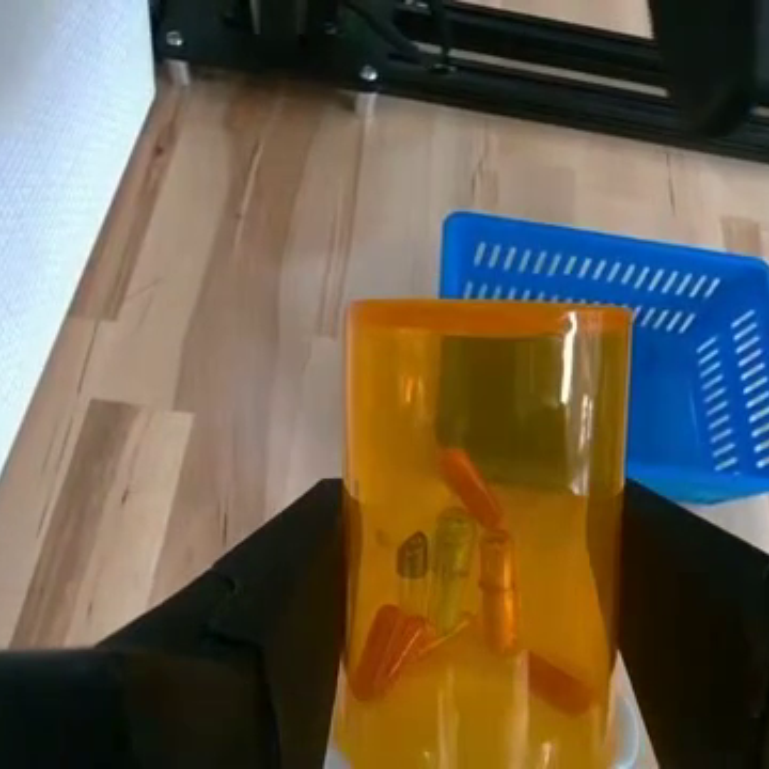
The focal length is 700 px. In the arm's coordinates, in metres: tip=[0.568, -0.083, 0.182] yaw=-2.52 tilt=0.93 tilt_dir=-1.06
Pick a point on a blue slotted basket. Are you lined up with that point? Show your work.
Blue slotted basket: at (723, 441)
Going straight down, the gripper lands at: (482, 505)
Error right in the image ≈ 0.154 m
Error up in the image ≈ 0.105 m
Image right, in the arm's axes = (cos(yaw), sin(yaw)) = (cos(-2.52), sin(-2.52)) = (-0.813, -0.582)
Image up, in the arm's axes = (-sin(yaw), cos(yaw)) = (0.582, -0.813)
Move = error right · image right + error up · image up = 0.154 · (-0.813, -0.582) + 0.105 · (0.582, -0.813) = (-0.064, -0.175) m
Goal = tip + move = (0.568, -0.083) + (-0.064, -0.175) = (0.504, -0.258) m
Length of the move = √((-0.064)² + (-0.175)²) = 0.186 m
Lined up (within 0.02 m)? 0.186 ≥ 0.02, so no
